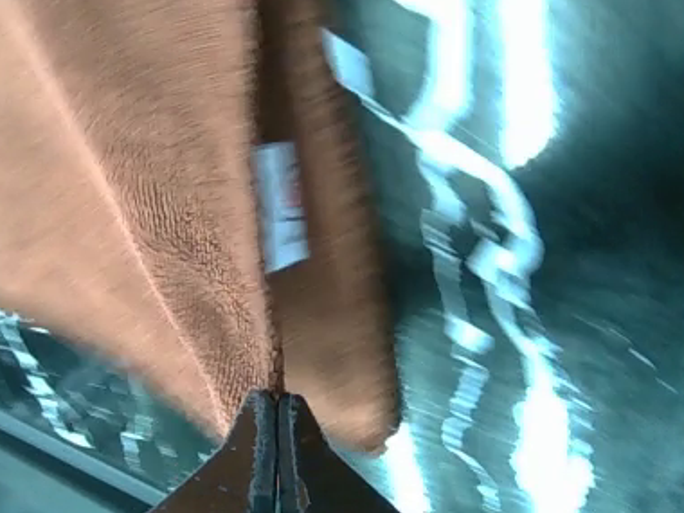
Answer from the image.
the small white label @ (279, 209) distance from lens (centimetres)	14
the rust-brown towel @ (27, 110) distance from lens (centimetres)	19
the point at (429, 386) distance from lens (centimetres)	16
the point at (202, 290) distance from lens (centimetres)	16
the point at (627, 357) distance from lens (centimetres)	13
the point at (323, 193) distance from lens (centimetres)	14
